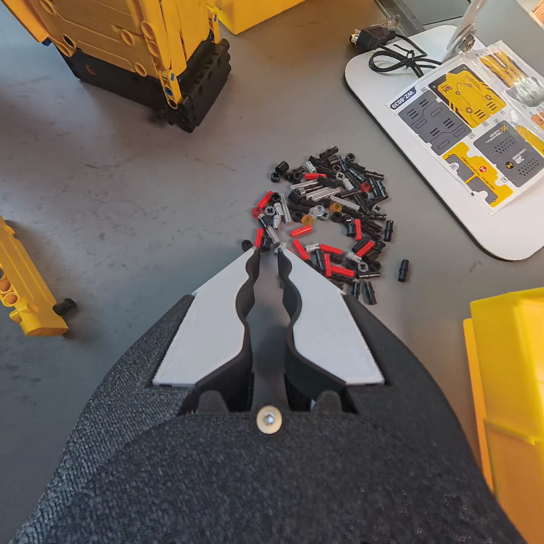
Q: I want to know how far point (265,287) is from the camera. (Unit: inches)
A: 6.1 inches
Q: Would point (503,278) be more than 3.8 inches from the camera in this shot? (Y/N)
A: Y
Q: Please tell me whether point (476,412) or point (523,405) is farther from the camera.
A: point (476,412)
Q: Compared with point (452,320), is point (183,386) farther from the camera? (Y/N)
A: N
